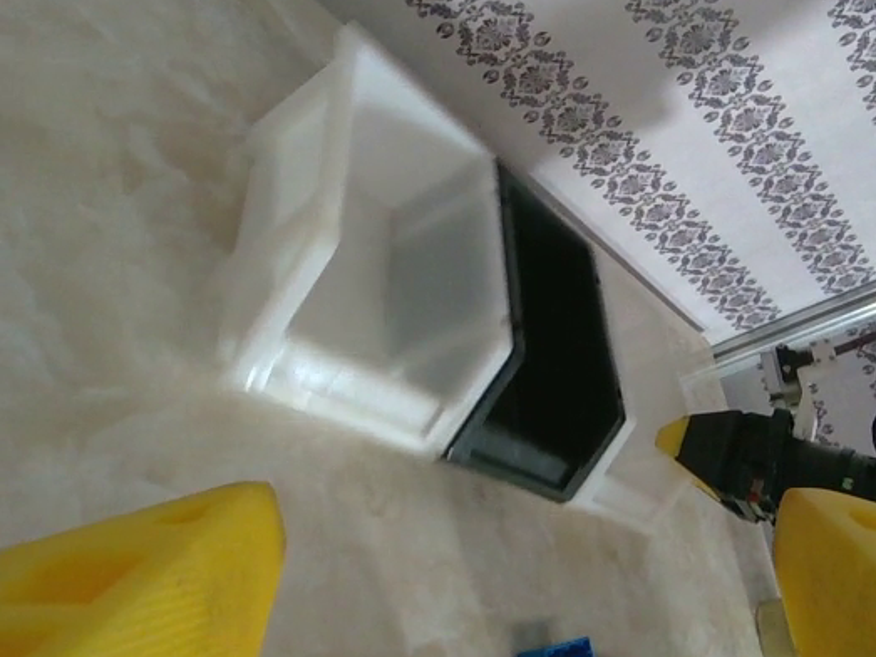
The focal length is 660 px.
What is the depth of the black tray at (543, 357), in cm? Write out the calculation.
True size ≈ 16.9 cm
Opposite edges: (524, 488), (573, 232)
Size in pixels = √((573 − 524)² + (488 − 232)²) = 261 px
Distance = focal length × true size / size in pixels = 660 × 16.9 / 261 = 42.7 cm
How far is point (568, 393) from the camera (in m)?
0.398
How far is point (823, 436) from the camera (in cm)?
87.8
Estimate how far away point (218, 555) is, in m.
0.076
